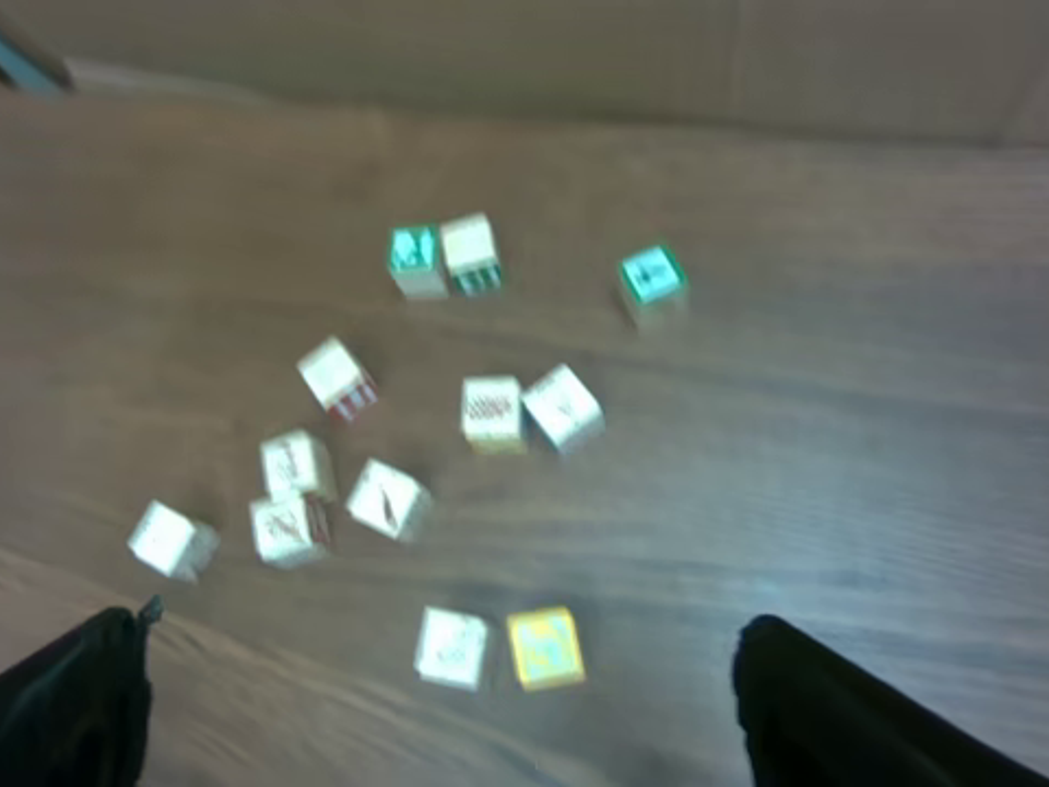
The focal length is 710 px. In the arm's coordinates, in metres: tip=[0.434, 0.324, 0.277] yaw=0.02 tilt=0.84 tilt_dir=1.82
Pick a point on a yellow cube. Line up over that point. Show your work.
Yellow cube: pixel (540, 630)
Spot straight below the gripper: (599, 667)
Error right in the picture ≈ -0.025 m
Error up in the picture ≈ 0.016 m
Picture right, in the arm's axes = (cos(yaw), sin(yaw)) = (cos(0.02), sin(0.02)) = (1.000, 0.020)
Picture up, in the arm's axes = (-sin(yaw), cos(yaw)) = (-0.020, 1.000)
Move = error right × picture right + error up × picture up = -0.025 × (1.000, 0.020) + 0.016 × (-0.020, 1.000) = (-0.025, 0.015) m
New position = tip + move = (0.434, 0.324) + (-0.025, 0.015) = (0.409, 0.339) m
Distance to move = √((-0.025)² + 0.015²) = 0.029 m
Already lined up (within 0.02 m)? 0.029 ≥ 0.02, so no
